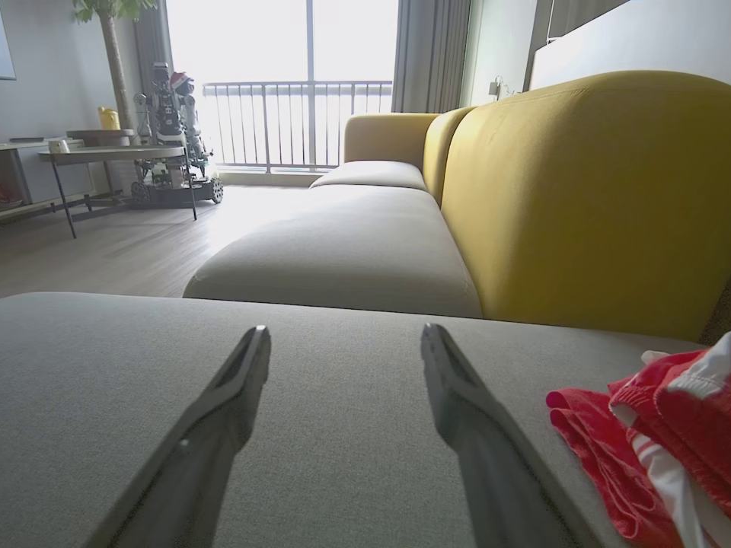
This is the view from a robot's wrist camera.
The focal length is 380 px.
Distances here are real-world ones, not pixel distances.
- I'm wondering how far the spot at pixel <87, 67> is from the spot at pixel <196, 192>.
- About 1.2 m.
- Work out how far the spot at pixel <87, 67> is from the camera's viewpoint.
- About 2.5 m.
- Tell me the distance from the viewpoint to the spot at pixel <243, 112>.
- About 3.3 m.
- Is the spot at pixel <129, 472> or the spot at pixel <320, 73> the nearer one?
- The spot at pixel <129, 472>.
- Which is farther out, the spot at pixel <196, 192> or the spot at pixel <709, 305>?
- The spot at pixel <196, 192>.
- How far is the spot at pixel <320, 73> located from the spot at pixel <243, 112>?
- About 0.8 m.
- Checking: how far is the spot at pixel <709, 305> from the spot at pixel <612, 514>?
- About 0.4 m.
